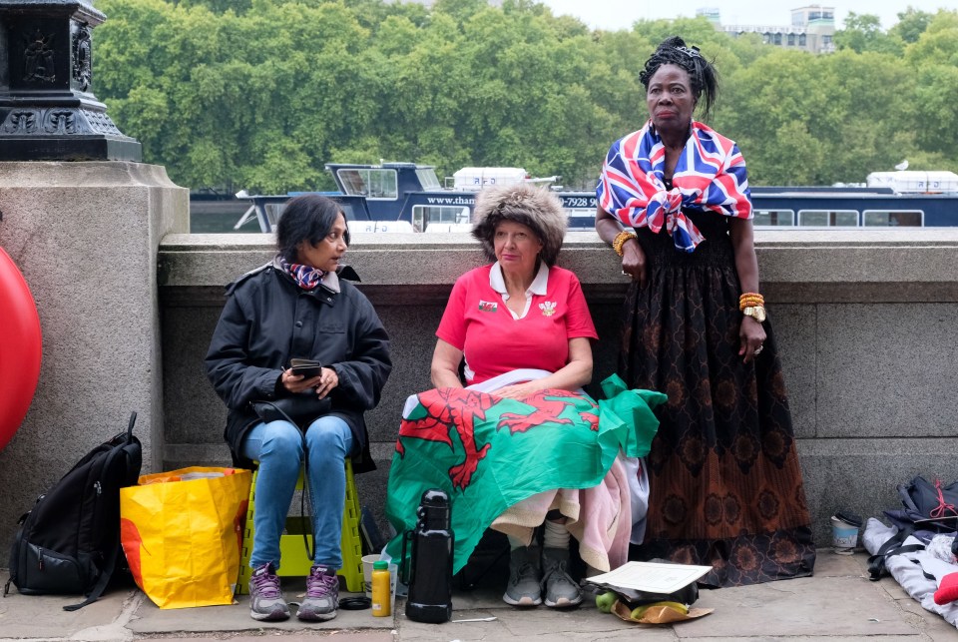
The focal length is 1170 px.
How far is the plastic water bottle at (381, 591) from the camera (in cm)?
385.5
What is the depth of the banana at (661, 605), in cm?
381.8
